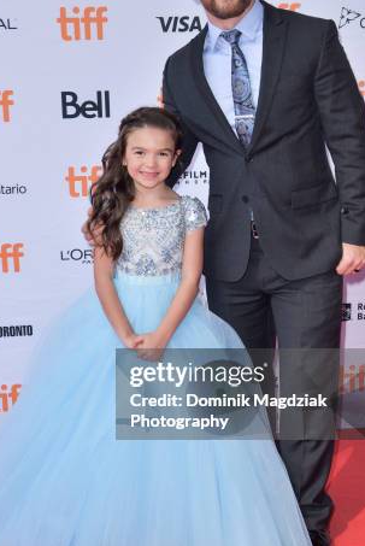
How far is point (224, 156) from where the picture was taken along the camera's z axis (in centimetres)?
252

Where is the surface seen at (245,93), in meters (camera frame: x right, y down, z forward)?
(0.21, -0.61, 2.46)

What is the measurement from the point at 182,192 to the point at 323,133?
1.14 meters

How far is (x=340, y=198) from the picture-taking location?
250cm

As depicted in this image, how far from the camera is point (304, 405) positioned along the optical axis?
8.39 ft

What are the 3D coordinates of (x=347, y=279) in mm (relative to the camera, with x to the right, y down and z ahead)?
(853, 31, 3734)

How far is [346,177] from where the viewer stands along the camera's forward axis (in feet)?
8.01

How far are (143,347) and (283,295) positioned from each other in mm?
538

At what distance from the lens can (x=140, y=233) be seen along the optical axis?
8.23 feet

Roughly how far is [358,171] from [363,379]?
5.81 ft

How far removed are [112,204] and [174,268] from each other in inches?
12.3

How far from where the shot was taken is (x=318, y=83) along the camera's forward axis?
2.40 metres

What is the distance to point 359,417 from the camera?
3860 mm

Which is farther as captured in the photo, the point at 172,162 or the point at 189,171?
the point at 189,171

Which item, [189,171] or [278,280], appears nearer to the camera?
[278,280]

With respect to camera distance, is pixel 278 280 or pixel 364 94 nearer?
pixel 278 280

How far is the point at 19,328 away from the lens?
3.63 metres

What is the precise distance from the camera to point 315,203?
2.52 metres

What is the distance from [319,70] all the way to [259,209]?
1.63 feet

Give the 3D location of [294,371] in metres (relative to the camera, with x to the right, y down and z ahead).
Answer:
(0.40, 0.35, 2.58)

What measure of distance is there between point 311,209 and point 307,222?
0.16 ft
